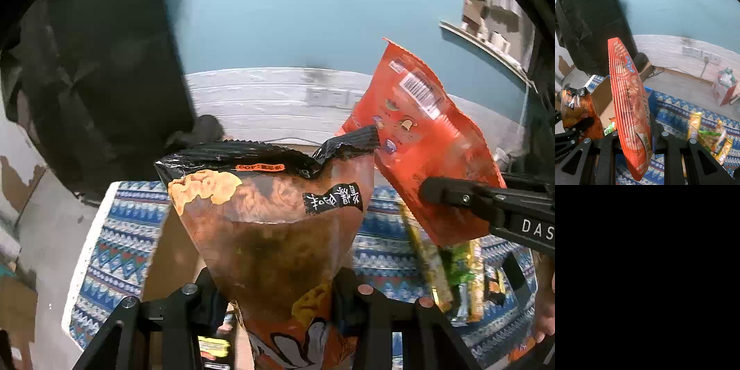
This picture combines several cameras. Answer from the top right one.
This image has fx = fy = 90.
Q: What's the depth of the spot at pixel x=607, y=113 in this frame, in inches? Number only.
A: 15.4
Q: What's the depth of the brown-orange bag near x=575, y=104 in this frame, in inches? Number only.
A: 4.4
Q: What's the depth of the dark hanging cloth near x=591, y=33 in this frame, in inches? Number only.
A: 18.7
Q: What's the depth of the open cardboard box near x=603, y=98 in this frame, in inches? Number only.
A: 15.2
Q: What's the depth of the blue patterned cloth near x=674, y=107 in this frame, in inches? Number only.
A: 13.2
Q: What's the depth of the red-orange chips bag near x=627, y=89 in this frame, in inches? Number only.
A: 2.9
